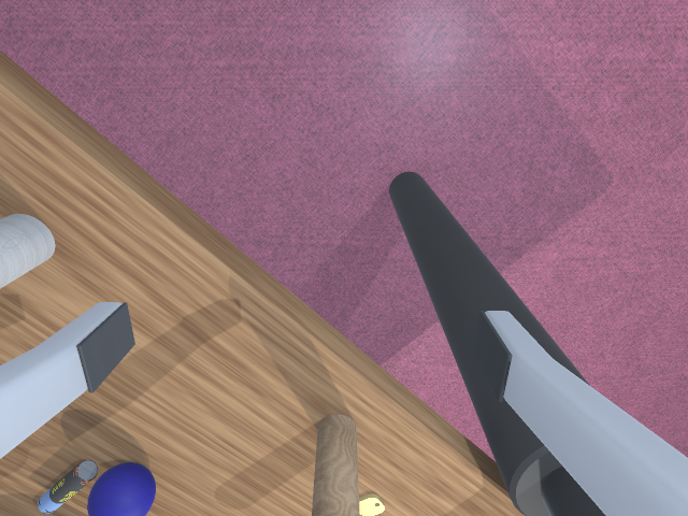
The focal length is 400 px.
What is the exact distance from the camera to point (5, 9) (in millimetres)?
806

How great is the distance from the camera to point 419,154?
3.035 ft

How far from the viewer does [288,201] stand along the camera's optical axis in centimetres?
97.1

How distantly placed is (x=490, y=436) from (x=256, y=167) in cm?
79.2

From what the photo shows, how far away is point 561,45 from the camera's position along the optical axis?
0.834m

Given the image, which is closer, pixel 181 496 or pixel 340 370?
pixel 340 370

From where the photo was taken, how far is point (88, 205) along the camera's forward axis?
0.668 ft

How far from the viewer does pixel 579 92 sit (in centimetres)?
87.2

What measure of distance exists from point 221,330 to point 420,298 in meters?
0.895

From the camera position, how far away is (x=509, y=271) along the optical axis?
1.050 meters

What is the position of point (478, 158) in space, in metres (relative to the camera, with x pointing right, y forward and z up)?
(0.315, 0.929, 0.232)

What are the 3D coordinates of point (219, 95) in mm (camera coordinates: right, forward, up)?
(-272, 872, 357)

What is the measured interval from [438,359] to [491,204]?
47.7cm

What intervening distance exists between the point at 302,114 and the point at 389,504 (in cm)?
78.7

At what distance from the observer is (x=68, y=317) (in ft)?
0.758

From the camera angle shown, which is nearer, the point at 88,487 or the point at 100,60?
the point at 88,487

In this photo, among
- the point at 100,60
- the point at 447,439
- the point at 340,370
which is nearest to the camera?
the point at 340,370
